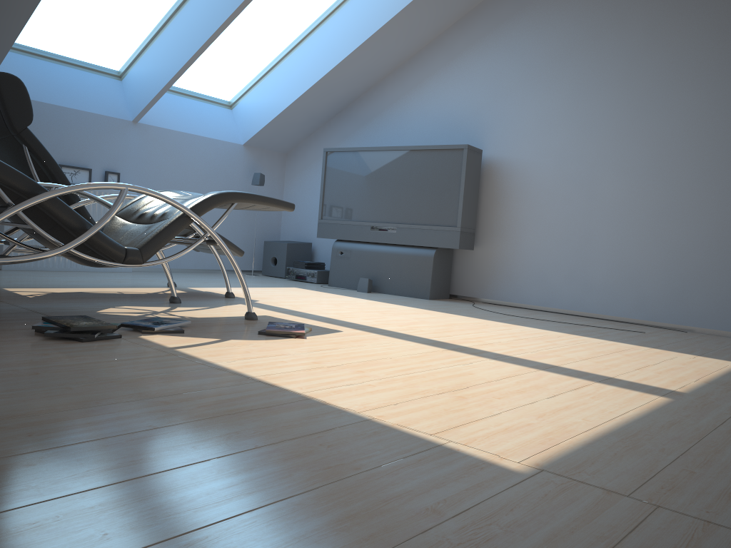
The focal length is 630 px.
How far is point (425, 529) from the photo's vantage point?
3.59 ft

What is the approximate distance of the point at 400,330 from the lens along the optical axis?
11.9 ft

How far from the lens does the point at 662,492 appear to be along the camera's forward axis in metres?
1.37

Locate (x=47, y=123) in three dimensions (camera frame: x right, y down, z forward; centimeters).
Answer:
(-286, -136, 569)

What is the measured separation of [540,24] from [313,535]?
5.65 metres

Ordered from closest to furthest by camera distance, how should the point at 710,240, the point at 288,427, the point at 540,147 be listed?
the point at 288,427, the point at 710,240, the point at 540,147

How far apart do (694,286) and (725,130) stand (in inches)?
47.1

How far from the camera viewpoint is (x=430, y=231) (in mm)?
5944

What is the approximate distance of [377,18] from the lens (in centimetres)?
607

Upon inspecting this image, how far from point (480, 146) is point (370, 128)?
143 centimetres

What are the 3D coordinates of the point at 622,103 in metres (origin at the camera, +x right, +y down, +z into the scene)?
(2.13, -1.42, 5.25)

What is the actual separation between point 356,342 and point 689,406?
4.81ft

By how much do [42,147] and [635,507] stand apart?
11.6 ft

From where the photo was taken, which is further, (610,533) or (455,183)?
(455,183)

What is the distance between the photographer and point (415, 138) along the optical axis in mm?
6610

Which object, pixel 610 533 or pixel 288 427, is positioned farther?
pixel 288 427

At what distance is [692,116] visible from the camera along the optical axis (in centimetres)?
490

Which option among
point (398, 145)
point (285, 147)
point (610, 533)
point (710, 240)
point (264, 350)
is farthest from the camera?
point (285, 147)

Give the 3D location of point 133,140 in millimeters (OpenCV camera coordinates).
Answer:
(-2318, -1332, 6334)

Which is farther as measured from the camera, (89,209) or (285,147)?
(285,147)

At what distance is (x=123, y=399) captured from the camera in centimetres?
176

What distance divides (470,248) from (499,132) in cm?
113

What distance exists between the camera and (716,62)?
4.80 m
